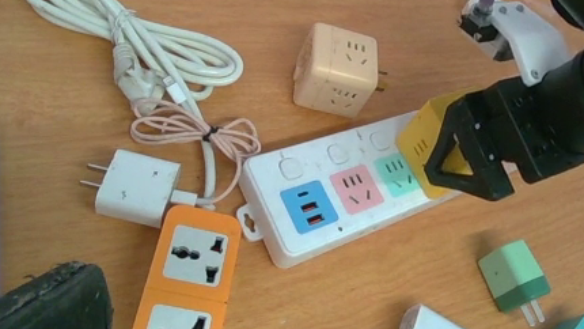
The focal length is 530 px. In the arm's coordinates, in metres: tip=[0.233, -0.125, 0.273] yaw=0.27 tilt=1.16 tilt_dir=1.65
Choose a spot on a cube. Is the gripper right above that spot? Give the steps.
Cube: pixel (432, 142)
Spot straight below the gripper: below the picture
Gap right in the picture ≈ 0.143 m
Gap up in the picture ≈ 0.195 m
Picture right, in the arm's axes = (cos(yaw), sin(yaw)) = (cos(0.27), sin(0.27)) = (0.964, 0.267)
Picture up, in the arm's axes = (-sin(yaw), cos(yaw)) = (-0.267, 0.964)
Move = gap right × picture right + gap up × picture up = 0.143 × (0.964, 0.267) + 0.195 × (-0.267, 0.964) = (0.086, 0.226) m
Target = tip + move = (0.233, -0.125) + (0.086, 0.226) = (0.319, 0.101) m
Distance to move = √(0.086² + 0.226²) = 0.242 m
Lined up (within 0.02 m)? 0.242 ≥ 0.02, so no
